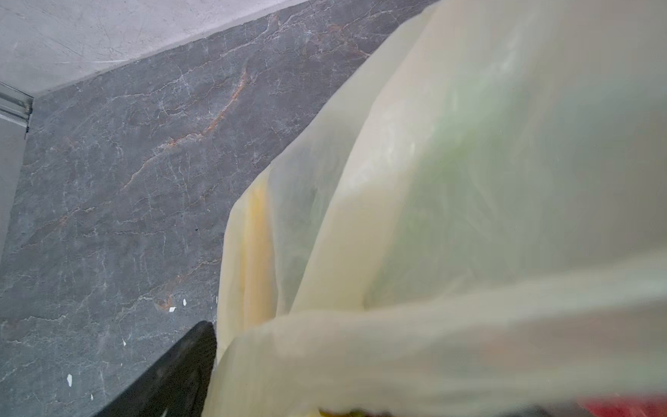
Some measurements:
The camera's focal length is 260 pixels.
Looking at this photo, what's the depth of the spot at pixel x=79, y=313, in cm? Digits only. 25.0
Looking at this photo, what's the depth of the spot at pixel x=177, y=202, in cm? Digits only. 24.4
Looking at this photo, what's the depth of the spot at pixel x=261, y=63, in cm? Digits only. 24.7
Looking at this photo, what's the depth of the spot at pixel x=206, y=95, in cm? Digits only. 25.7
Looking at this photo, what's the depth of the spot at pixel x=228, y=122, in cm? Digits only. 24.5
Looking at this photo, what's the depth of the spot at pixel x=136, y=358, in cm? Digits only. 22.7
